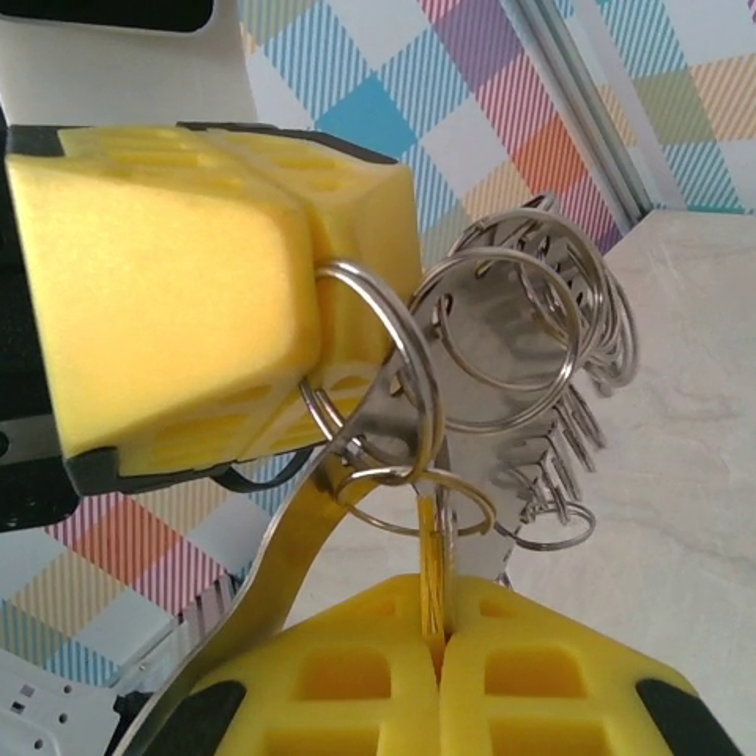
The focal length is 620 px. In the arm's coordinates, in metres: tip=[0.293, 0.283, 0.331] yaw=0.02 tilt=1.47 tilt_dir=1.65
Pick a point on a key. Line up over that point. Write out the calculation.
Key: at (435, 553)
Where the gripper would land: (437, 613)
Error right in the image ~ 0.009 m
Error up in the image ~ -0.005 m, ignoring height (the point only appears above the landing spot because of the viewpoint)
Image right, in the arm's axes = (cos(yaw), sin(yaw)) = (cos(0.02), sin(0.02)) = (1.000, 0.020)
Image up, in the arm's axes = (-sin(yaw), cos(yaw)) = (-0.020, 1.000)
Move = error right * image right + error up * image up = 0.009 * (1.000, 0.020) + (-0.005) * (-0.020, 1.000) = (0.009, -0.005) m
Goal = tip + move = (0.293, 0.283) + (0.009, -0.005) = (0.302, 0.278) m
Distance to move = sqrt(0.009**2 + (-0.005)**2) = 0.010 m
Lined up to begin with (within 0.02 m)? 0.010 < 0.02, so yes
